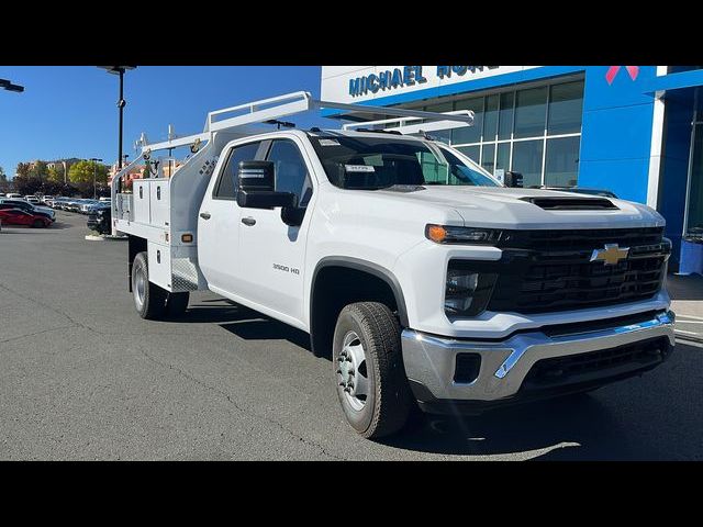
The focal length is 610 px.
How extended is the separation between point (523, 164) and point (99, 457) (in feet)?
53.4

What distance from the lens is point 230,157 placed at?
6.00 meters

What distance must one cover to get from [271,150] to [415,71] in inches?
571

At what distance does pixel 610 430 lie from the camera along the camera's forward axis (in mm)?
4168

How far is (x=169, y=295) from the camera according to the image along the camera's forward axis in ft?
24.2

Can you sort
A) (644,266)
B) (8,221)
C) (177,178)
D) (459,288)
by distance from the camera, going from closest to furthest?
(459,288) < (644,266) < (177,178) < (8,221)

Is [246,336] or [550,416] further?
[246,336]

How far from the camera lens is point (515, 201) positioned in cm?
352

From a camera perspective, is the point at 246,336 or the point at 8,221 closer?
the point at 246,336

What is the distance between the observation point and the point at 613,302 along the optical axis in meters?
3.69

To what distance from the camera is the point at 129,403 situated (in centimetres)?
453

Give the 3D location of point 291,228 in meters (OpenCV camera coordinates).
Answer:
(-0.45, -0.26, 4.55)

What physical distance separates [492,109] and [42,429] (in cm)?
1702

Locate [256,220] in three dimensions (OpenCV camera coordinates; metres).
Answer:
(-0.79, -0.36, 5.04)

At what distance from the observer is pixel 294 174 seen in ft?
16.0

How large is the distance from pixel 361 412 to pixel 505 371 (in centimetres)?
106

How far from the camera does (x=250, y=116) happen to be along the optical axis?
18.0ft

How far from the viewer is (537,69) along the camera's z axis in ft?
50.5

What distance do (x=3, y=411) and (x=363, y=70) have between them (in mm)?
18368

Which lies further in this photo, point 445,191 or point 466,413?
point 445,191

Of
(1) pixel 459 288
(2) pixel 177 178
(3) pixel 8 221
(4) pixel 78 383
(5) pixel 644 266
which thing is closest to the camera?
(1) pixel 459 288

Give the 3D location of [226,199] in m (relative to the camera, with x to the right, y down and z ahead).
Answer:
(-1.17, -0.61, 5.73)

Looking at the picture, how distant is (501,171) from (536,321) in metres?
3.56
